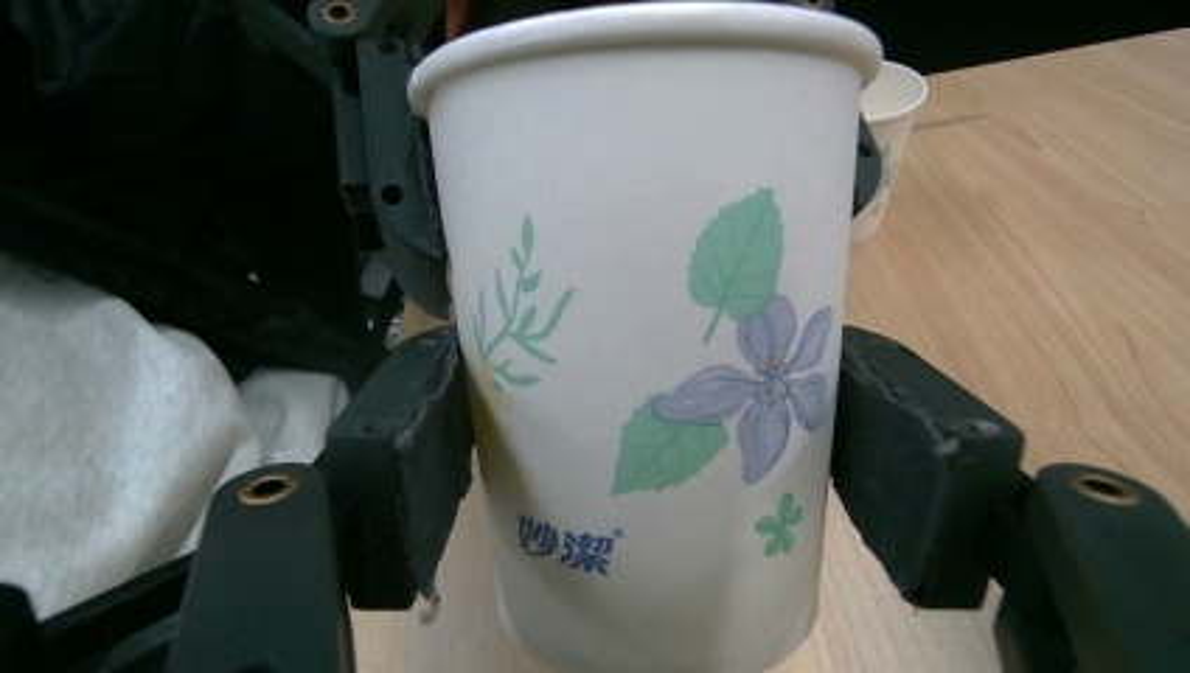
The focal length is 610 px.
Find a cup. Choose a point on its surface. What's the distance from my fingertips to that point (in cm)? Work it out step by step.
Where the fingertips would meet: at (642, 371), depth ≈ 11.2 cm
Cup: at (641, 124), depth ≈ 6.4 cm
Forward = object depth - fingertip depth = 6.4 - 11.2 = -4.8 cm
Right of the fingertips ≈ -0.4 cm
Down from the fingertips ≈ -2.9 cm
Distance = sqrt(forward^2 + right^2 + down^2) = sqrt((-4.8)^2 + (-0.4)^2 + (-2.9)^2) = 5.6 cm
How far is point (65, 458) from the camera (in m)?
0.216
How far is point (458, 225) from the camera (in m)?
0.079
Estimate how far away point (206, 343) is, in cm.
32.3
